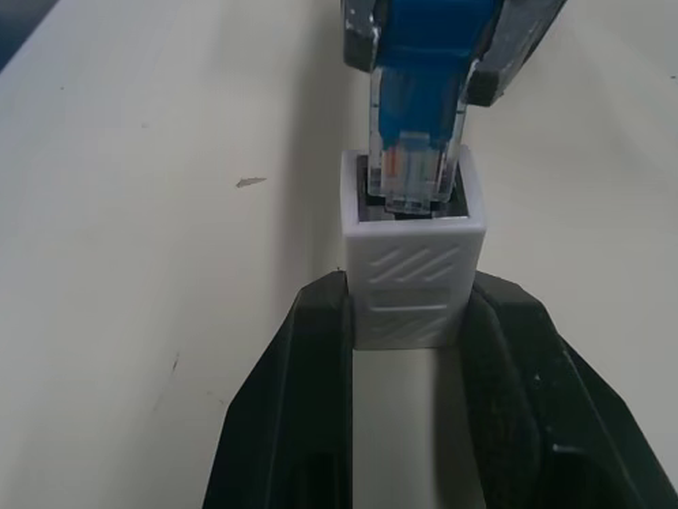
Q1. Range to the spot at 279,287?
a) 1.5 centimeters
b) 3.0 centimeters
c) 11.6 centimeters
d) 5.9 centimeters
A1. c

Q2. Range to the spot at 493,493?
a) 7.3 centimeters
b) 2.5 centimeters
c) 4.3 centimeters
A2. a

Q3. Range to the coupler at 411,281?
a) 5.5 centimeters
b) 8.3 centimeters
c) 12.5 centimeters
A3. b

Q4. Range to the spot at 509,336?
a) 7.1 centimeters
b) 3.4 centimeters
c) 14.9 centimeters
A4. a

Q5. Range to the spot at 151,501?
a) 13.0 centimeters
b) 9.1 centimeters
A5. b

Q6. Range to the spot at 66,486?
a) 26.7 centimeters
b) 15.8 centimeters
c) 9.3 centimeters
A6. c

